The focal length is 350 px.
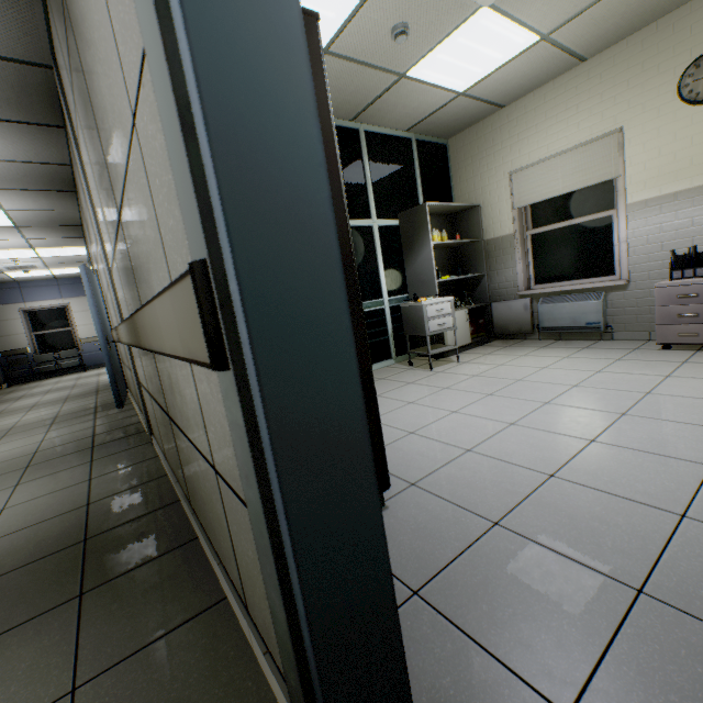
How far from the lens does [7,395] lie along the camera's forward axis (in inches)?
351

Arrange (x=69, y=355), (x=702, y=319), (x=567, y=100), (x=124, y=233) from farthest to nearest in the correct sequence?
(x=69, y=355)
(x=567, y=100)
(x=702, y=319)
(x=124, y=233)

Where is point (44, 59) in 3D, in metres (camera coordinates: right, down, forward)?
(-2.45, -2.32, 2.80)

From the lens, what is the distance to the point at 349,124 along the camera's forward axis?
4.60 meters

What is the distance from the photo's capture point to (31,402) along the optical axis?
7.16m

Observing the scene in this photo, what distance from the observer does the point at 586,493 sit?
1.62m

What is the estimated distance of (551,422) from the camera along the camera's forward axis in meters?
2.41

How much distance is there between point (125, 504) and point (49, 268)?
11538 mm

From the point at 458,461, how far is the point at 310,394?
5.70ft

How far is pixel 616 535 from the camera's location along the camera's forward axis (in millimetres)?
1354

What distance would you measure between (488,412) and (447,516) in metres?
1.35

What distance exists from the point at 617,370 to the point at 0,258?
12258 mm

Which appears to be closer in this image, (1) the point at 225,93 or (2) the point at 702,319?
(1) the point at 225,93

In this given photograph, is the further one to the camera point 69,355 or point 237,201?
point 69,355

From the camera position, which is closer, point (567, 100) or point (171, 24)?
point (171, 24)

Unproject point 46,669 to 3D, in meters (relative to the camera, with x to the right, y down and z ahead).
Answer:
(-1.02, 1.07, 1.18)

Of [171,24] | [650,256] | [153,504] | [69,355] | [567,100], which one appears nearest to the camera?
[171,24]

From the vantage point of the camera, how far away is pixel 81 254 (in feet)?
30.4

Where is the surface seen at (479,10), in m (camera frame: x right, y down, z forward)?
(1.11, -2.95, 3.04)

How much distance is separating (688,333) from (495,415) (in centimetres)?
243

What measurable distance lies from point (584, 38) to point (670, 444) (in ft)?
13.8

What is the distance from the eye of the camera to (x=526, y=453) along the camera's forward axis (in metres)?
2.06

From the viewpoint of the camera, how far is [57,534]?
2010mm
